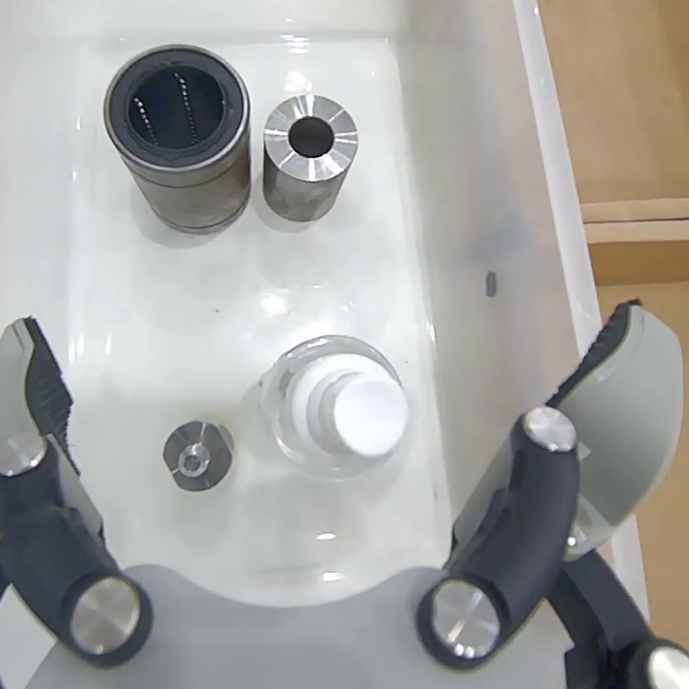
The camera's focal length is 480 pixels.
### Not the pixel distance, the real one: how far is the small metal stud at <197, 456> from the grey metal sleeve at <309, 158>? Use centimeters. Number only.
11.9

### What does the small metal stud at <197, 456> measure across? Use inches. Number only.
0.9

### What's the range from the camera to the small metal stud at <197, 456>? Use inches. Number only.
6.6

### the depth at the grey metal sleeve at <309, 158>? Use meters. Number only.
0.191

